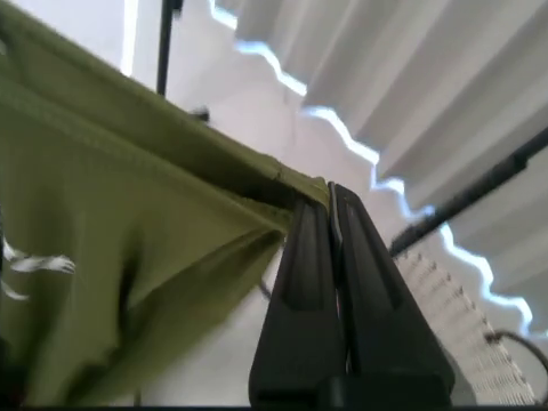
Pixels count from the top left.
- am i right that the spot at pixel (448, 249) is further from camera than the spot at pixel (133, 142)
Write 1 for yes and 0 for no.
= 1
- How far from the camera would you say the spot at pixel (484, 210) is? [feet] Just the number.
= 4.0
- distance from camera to the spot at pixel (393, 67)? [feet] Just the number.
= 4.0
- Where along the depth axis is the spot at pixel (359, 57), counting from the camera? [feet] Just the number.
= 4.2
- From the camera, how far is the spot at pixel (98, 24)? [feet] Just the number.
= 4.5
